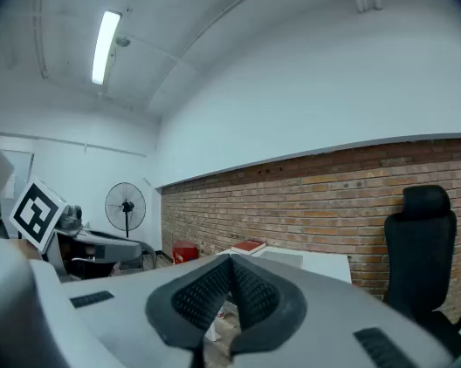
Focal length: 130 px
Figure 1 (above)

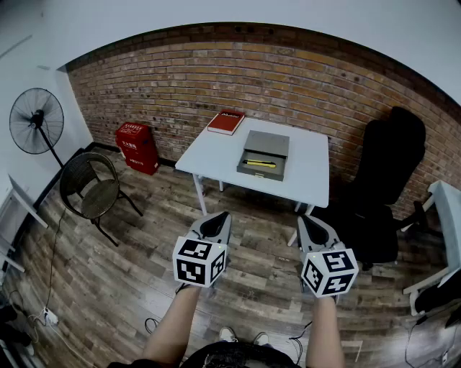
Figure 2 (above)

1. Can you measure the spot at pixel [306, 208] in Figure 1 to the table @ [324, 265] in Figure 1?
37.8 cm
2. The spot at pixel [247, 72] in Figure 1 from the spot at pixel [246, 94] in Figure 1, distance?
29.8 cm
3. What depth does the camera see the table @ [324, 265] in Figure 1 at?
54.3 cm
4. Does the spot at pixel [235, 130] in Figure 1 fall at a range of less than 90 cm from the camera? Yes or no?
no
